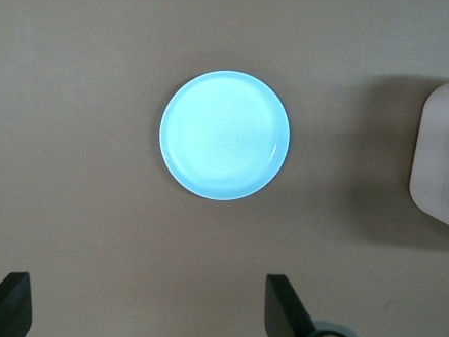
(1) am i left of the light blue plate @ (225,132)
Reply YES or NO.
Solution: YES.
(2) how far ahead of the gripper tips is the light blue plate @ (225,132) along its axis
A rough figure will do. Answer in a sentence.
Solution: The approach depth from the fingertips to the light blue plate @ (225,132) is about 43 cm.
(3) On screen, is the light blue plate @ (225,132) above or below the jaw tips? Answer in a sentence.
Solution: The light blue plate @ (225,132) appears above the jaw tips in the picture.
